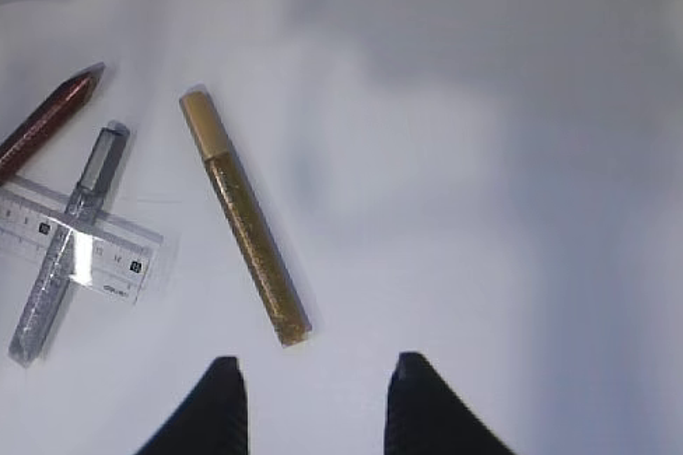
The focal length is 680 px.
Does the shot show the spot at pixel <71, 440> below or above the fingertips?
In the shot, the spot at pixel <71, 440> is below the fingertips.
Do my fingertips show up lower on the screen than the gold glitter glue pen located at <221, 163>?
Yes.
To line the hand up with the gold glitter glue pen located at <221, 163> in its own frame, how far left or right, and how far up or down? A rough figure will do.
You'd move 4 cm left and 3 cm down.
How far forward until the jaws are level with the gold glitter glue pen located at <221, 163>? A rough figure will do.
Roughly 21 cm ahead of the tips.
